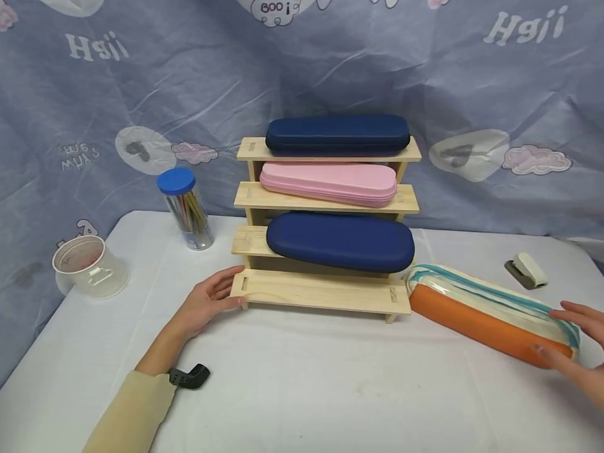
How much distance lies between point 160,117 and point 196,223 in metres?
0.251

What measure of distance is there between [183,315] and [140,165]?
0.378 meters

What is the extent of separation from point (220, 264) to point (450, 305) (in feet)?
1.414

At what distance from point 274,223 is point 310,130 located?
6.90 inches

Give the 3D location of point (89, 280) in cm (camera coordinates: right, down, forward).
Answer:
(-38.5, 11.1, 48.9)

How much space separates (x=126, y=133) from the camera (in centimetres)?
54.3

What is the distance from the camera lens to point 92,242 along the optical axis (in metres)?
0.554

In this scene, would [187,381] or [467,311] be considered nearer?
[187,381]

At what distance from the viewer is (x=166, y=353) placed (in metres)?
0.423

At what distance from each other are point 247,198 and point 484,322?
425 mm

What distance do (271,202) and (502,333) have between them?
0.407 metres

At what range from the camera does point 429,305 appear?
1.700 ft

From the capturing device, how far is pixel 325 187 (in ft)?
1.618

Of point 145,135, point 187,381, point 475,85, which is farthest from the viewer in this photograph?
point 145,135

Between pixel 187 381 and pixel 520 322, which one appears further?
pixel 520 322

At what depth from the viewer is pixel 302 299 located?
19.57 inches

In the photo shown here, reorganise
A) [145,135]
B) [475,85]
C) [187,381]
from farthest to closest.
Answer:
[145,135]
[475,85]
[187,381]

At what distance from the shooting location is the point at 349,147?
1.594 feet

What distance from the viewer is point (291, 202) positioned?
50.5 centimetres

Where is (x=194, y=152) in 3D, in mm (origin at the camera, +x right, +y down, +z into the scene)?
(-217, -169, 579)

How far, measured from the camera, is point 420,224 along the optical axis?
0.702m

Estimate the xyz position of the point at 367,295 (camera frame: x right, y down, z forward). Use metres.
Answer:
(0.105, 0.125, 0.511)
